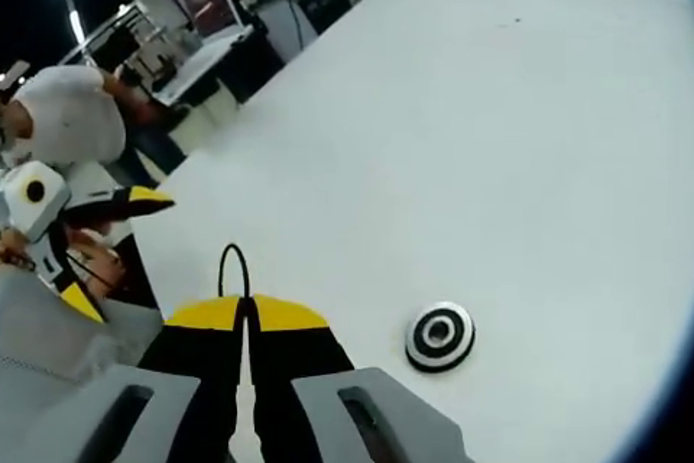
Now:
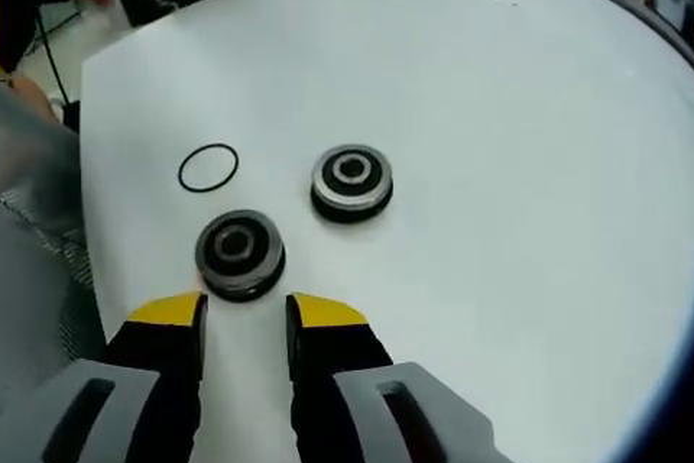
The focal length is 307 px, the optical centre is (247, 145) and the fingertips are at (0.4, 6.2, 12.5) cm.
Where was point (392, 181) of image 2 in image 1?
[473, 326]
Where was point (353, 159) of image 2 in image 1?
[438, 322]
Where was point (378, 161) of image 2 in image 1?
[458, 315]
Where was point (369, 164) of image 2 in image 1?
[451, 322]
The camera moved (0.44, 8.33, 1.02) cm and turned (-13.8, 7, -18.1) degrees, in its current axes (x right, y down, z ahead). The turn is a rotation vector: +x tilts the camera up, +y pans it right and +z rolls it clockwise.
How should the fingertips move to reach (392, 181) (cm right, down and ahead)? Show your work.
In image 1: (473, 326)
Lens distortion: too large to triangulate
Depth by eye ≈ 14.4 cm
Right of the camera ≈ 7.4 cm
Down from the camera ≈ 1.9 cm
Offset = (right, down, depth) − fingertips = (7.4, 1.9, 14.4) − (0.4, 6.2, 12.5) = (7.0, -4.3, 1.9) cm
If I closed now, would that point be between the fingertips? no
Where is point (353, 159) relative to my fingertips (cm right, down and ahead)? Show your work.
In image 1: (438, 322)
Lens distortion: too large to triangulate
Depth by eye ≈ 15.1 cm
Right of the camera ≈ 5.5 cm
Down from the camera ≈ 0.7 cm
Offset = (right, down, depth) − fingertips = (5.5, 0.7, 15.1) − (0.4, 6.2, 12.5) = (5.1, -5.5, 2.6) cm
If I closed now, would that point be between the fingertips? no
